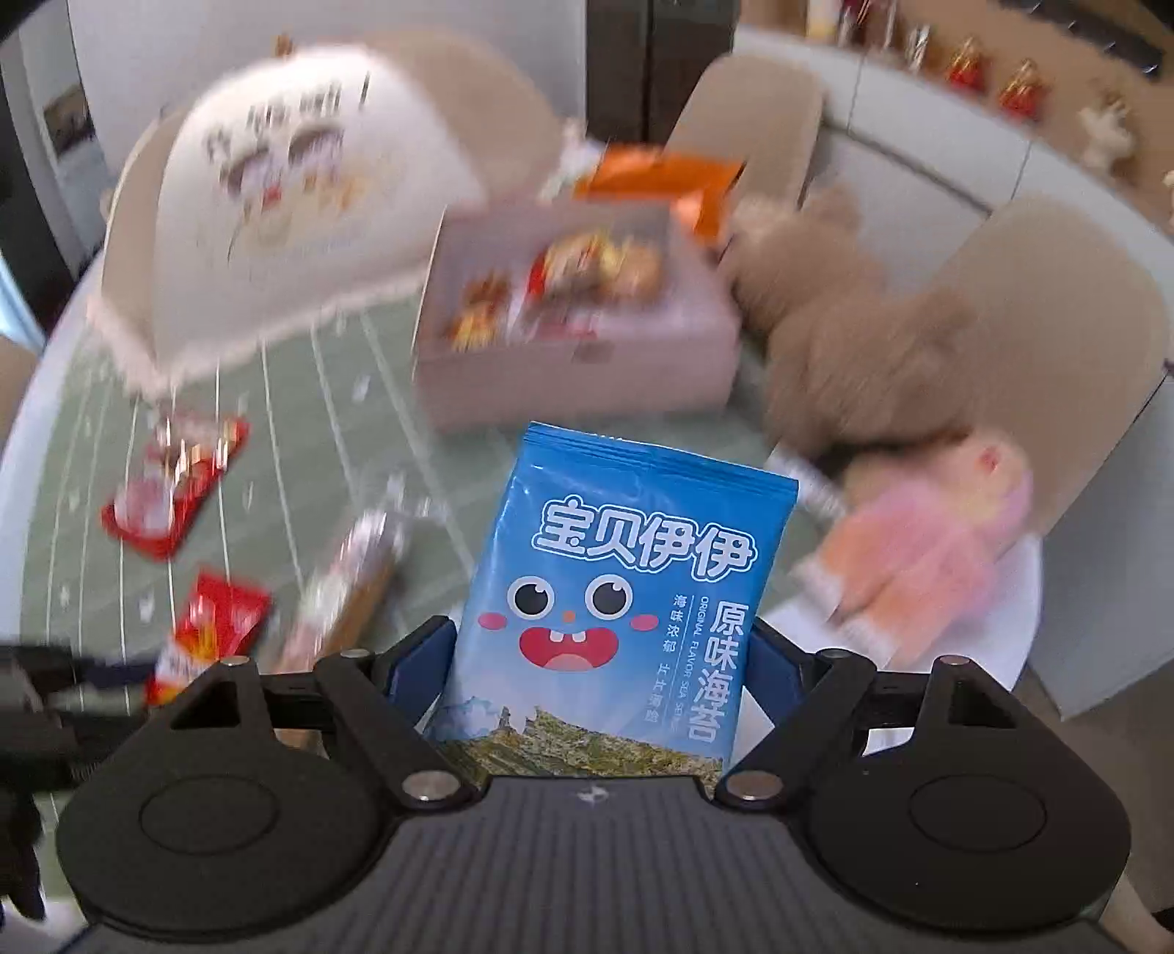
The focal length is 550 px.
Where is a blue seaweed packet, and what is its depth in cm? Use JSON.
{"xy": [625, 568], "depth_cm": 11.2}
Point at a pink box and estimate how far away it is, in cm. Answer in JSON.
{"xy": [666, 356], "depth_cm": 32.0}
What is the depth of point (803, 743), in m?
0.063
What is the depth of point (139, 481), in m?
0.300
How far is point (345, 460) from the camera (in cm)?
33.4
